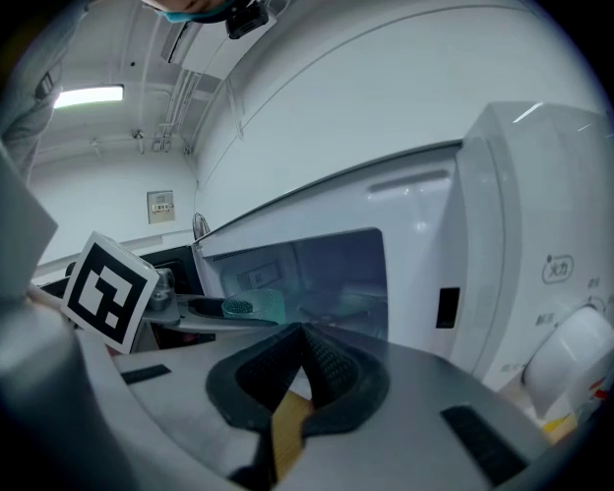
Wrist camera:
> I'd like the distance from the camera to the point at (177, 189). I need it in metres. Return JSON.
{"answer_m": 2.007}
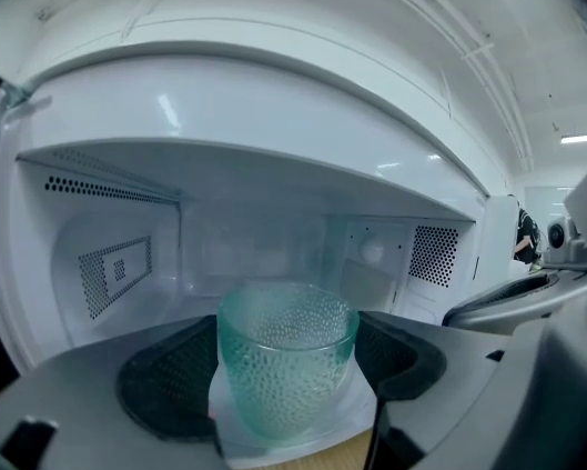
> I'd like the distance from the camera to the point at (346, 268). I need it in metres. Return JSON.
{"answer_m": 0.274}
